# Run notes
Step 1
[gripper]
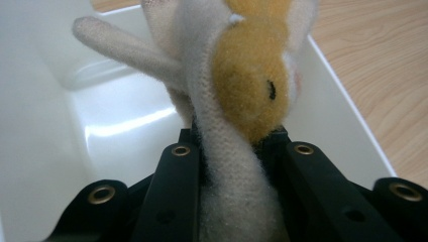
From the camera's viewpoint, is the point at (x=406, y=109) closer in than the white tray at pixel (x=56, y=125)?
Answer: no
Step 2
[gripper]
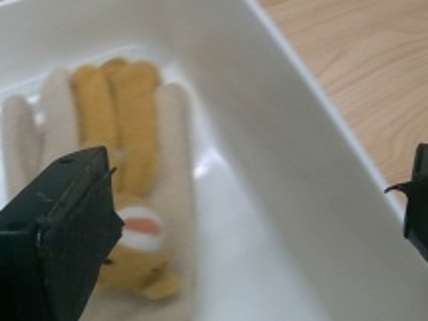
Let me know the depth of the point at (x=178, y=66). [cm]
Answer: About 28.0 cm.
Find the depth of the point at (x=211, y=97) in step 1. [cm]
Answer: 8.2 cm from the camera.
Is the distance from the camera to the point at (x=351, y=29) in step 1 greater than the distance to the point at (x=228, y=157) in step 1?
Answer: yes
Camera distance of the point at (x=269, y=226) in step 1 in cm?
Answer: Its depth is about 7.4 cm.
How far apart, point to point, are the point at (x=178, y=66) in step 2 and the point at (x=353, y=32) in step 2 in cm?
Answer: 12.9 cm or so.
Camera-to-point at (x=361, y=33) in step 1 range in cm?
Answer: Its depth is about 31.1 cm.
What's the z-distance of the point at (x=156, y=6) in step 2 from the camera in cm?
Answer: Close to 26.6 cm.
